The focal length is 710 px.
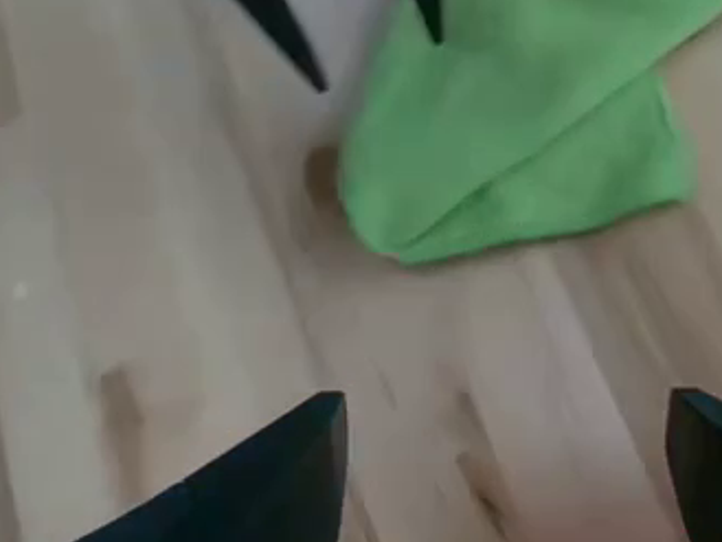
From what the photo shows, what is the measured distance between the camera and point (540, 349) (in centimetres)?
24.0

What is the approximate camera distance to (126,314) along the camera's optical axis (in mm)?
291

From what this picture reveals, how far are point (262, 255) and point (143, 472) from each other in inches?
3.59

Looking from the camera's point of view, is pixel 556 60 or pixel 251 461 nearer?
pixel 251 461

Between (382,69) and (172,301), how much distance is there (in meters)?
0.124

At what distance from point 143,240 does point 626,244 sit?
7.41 inches

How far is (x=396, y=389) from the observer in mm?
251

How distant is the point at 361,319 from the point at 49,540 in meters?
0.141

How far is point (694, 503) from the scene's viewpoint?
8.9 centimetres

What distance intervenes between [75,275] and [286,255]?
0.298 feet

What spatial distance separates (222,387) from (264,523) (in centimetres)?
20.4

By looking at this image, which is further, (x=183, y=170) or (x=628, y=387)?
(x=183, y=170)

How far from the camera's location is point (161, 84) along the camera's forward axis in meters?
0.320

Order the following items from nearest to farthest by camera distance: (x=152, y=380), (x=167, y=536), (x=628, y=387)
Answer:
(x=167, y=536) < (x=628, y=387) < (x=152, y=380)

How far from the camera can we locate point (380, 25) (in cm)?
29.7

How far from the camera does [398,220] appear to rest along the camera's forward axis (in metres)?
0.269

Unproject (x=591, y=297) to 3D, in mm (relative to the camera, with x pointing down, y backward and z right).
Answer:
(9, -240, 80)

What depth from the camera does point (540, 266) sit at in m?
0.248

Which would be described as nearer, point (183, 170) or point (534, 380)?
point (534, 380)

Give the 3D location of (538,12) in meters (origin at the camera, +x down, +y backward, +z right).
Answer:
(-0.102, -0.277, 0.070)

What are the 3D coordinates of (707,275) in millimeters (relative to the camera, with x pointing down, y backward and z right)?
(1, -230, 118)

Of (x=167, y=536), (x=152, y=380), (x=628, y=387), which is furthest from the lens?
(x=152, y=380)

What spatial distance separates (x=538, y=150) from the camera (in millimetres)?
261
